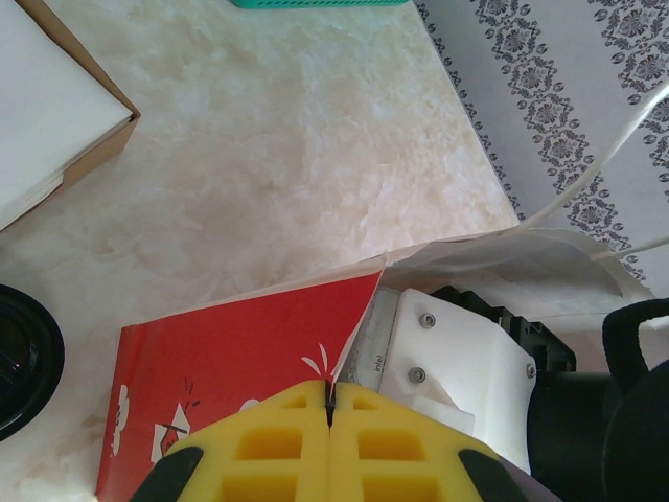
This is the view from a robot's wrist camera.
Query: If this image were displayed mirrored, would the black round lid near (x=31, y=339) show up on the left or right half?
A. right B. left
Result: A
Query: If the camera swivels sideways, in which direction, left or right, does the brown box near (x=108, y=149) get centred before it is lost?
A. left B. right
Result: A
Query: Is the horizontal gap from the brown box near (x=108, y=149) to the left edge bigger than half the image width?
A. no B. yes
Result: A
